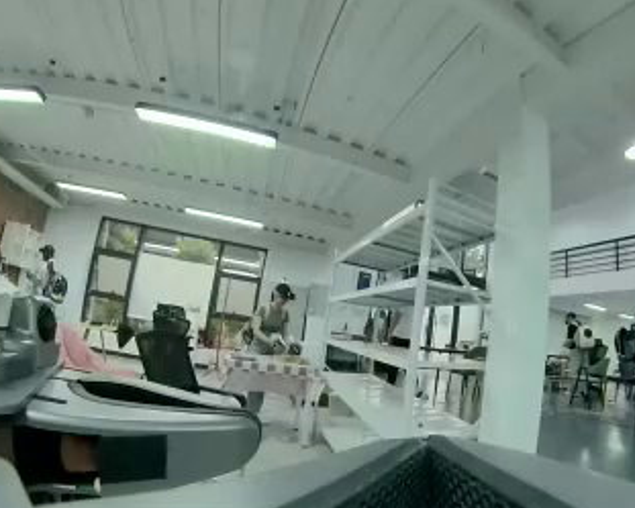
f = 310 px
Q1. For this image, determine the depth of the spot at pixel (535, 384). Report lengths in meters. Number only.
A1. 1.23

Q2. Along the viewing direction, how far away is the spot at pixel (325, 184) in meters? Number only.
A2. 4.17

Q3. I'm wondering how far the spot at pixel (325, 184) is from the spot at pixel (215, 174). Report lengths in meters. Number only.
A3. 1.59

